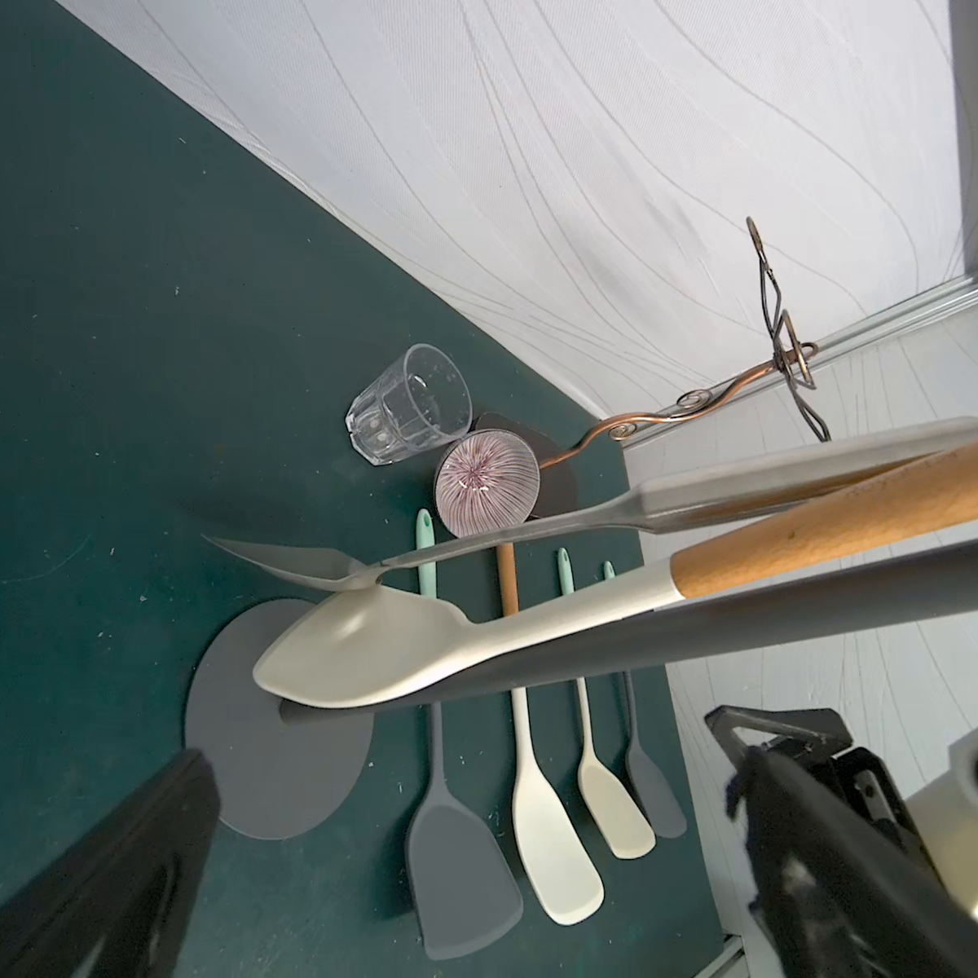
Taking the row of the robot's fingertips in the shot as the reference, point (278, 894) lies below it.
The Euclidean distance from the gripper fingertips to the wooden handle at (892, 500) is 138 millimetres.
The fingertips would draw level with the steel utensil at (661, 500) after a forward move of 121 millimetres.
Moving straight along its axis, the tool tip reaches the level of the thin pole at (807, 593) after 83 millimetres.
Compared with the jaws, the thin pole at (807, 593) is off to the right.
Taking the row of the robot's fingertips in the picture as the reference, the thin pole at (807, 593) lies above it.
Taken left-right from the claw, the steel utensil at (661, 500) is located 70 millimetres to the right.
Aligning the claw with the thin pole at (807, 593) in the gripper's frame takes 109 millimetres to the right and 28 millimetres down.
